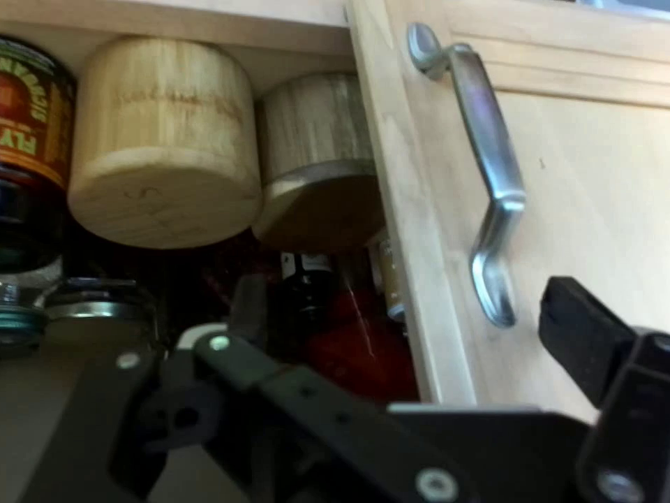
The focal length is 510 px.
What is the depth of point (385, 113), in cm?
19.0
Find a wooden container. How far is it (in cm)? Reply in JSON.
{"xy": [163, 186], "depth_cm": 21.8}
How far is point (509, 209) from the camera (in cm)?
15.6
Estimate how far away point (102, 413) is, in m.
0.091
